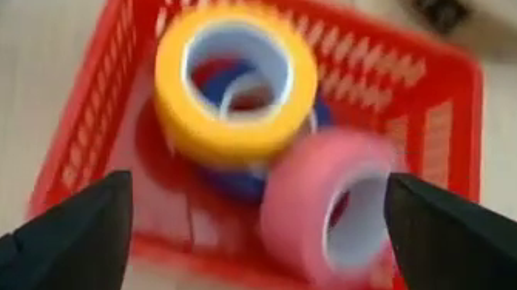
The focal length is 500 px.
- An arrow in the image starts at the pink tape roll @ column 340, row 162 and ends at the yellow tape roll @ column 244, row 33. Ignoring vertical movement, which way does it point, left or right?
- left
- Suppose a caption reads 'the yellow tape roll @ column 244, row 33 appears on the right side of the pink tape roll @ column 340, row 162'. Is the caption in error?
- yes
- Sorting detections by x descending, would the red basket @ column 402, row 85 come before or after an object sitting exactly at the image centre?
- before
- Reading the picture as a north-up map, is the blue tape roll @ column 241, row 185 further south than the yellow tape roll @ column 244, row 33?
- yes
